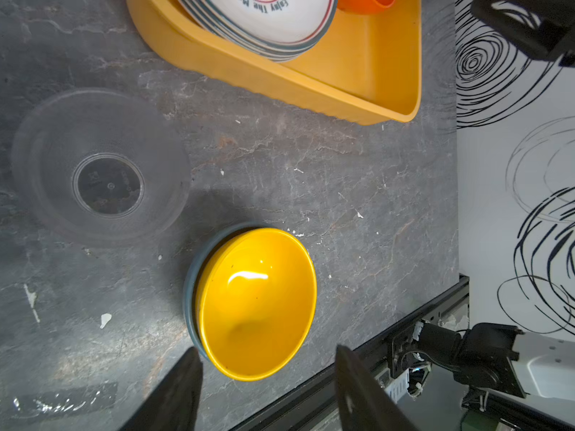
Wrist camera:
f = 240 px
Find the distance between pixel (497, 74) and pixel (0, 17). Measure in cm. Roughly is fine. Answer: roughly 85 cm
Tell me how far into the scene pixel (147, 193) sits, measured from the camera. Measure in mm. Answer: roughly 190 mm
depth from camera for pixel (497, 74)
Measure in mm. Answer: roughly 619 mm
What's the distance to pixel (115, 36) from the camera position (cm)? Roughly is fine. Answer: roughly 18 cm
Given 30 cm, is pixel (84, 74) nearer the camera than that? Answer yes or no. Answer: yes
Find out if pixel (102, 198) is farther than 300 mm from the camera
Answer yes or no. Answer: no
